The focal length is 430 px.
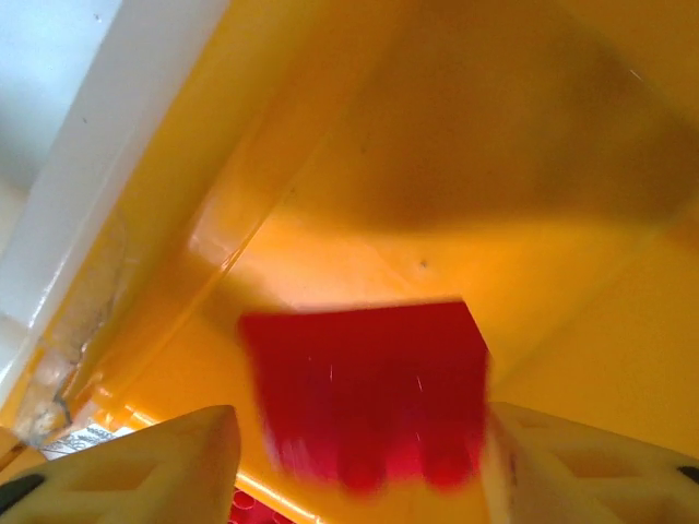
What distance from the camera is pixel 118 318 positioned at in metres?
0.066

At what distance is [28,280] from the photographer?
0.063m

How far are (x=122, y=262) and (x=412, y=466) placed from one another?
70 mm

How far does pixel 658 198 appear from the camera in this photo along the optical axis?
125 millimetres

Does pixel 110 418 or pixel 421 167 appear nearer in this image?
pixel 110 418

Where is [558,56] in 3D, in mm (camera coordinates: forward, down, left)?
(115, -56, -56)

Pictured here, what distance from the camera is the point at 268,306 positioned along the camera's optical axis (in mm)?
145

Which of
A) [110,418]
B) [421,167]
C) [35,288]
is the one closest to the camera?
[35,288]

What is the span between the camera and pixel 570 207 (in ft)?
0.419

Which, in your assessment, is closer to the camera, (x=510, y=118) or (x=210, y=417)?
(x=210, y=417)

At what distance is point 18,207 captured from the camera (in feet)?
0.475

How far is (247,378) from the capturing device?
135mm

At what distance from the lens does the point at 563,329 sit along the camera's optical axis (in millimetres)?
140

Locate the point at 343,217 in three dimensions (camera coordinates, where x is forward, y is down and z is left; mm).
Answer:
(134, -14, 3)

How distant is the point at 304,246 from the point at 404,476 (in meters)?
0.074

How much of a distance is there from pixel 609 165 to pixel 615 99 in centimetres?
1.8
